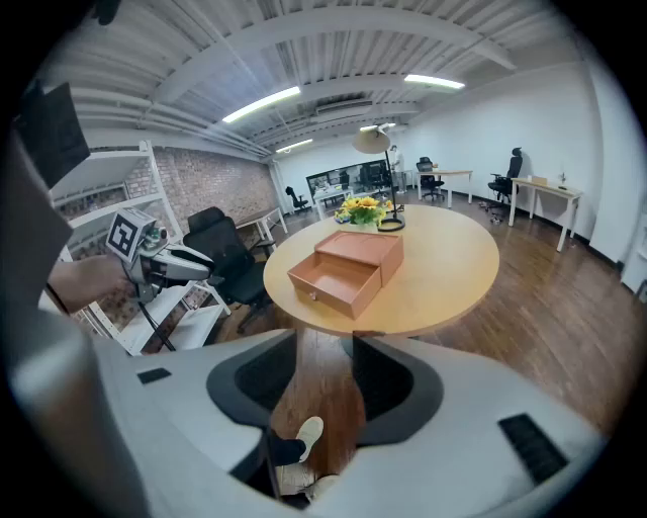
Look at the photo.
Prompt: I need to know which of the point at column 374, row 246 and the point at column 455, row 218 is farther from the camera.
Response: the point at column 455, row 218

Prompt: Find the depth of the point at column 320, row 347. No need to be exact.
Response: 93 cm

Prompt: Which sits in front relative to the camera, the point at column 413, row 325 or the point at column 365, row 145?
Response: the point at column 413, row 325

Prompt: Where along the depth axis is the point at column 439, row 132, counting from the camera? No need to be exact.
Response: 272 cm

Prompt: Could you estimate how far the point at column 265, row 245 is from the camera? No need to be exact.
Response: 125 cm

